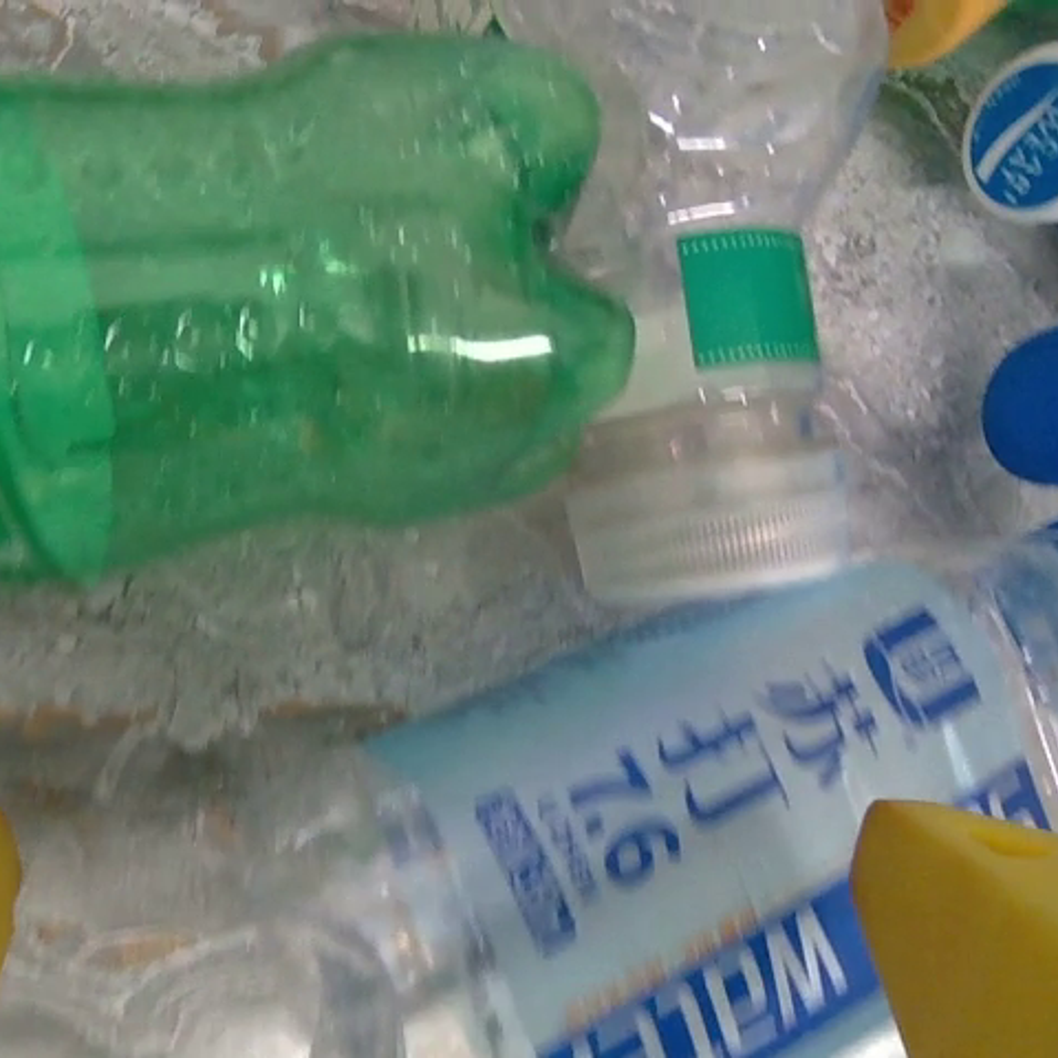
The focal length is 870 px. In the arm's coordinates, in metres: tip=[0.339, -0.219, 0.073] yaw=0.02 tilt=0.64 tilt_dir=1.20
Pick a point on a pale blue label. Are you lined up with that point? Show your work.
Pale blue label: at (695, 816)
Spot straight below the gripper: (430, 855)
Gap right in the picture ≈ 0.029 m
Gap up in the picture ≈ 0.003 m
Picture right, in the arm's axes = (cos(yaw), sin(yaw)) = (cos(0.02), sin(0.02)) = (1.000, 0.020)
Picture up, in the arm's axes = (-sin(yaw), cos(yaw)) = (-0.020, 1.000)
Move = gap right × picture right + gap up × picture up = 0.029 × (1.000, 0.020) + 0.003 × (-0.020, 1.000) = (0.029, 0.004) m
New position = tip + move = (0.339, -0.219) + (0.029, 0.004) = (0.368, -0.215) m
Length of the move = √(0.029² + 0.004²) = 0.029 m
Lined up (within 0.02 m)? 0.029 ≥ 0.02, so no
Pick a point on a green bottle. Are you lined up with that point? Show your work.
Green bottle: at (188, 331)
Spot straight below the gripper: (430, 855)
Gap right in the picture ≈ -0.028 m
Gap up in the picture ≈ 0.054 m
Picture right, in the arm's axes = (cos(yaw), sin(yaw)) = (cos(0.02), sin(0.02)) = (1.000, 0.020)
Picture up, in the arm's axes = (-sin(yaw), cos(yaw)) = (-0.020, 1.000)
Move = gap right × picture right + gap up × picture up = -0.028 × (1.000, 0.020) + 0.054 × (-0.020, 1.000) = (-0.029, 0.053) m
New position = tip + move = (0.339, -0.219) + (-0.029, 0.053) = (0.310, -0.166) m
Length of the move = √((-0.029)² + 0.053²) = 0.060 m
Lined up (within 0.02 m)? 0.060 ≥ 0.02, so no
